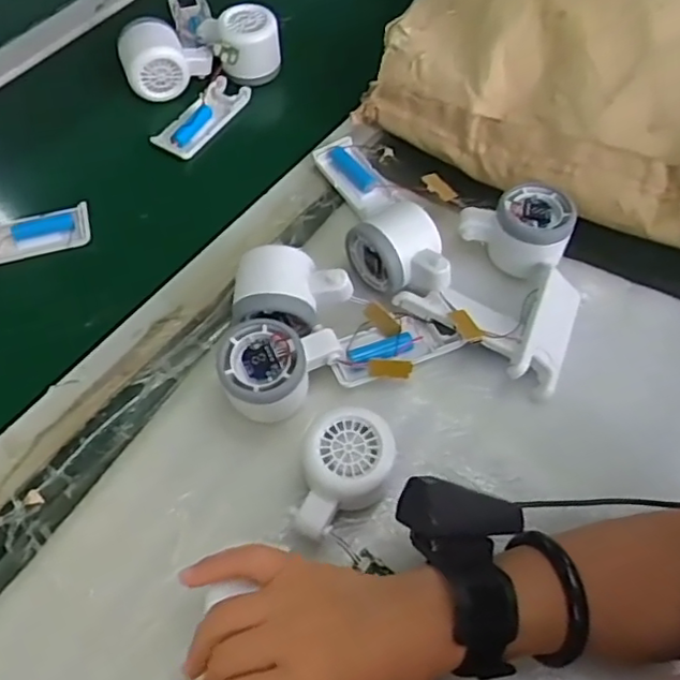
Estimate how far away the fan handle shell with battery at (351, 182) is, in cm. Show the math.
Edges: (327, 145), (383, 209)
Actual span ≈ 7.5 cm
Span in the image = √((383 − 327)² + (209 − 145)²) = 85 px
Focal length ≈ 650 px
Distance from the camera = focal length × actual span / span in the image = 650 × 7.5 / 85 = 57.4 cm
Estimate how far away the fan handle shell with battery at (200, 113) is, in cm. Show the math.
Edges: (171, 154), (245, 86)
Actual span ≈ 9.5 cm
Span in the image = √((245 − 171)² + (154 − 86)²) = 100 px
Distance from the camera = focal length × actual span / span in the image = 650 × 9.5 / 100 = 61.8 cm
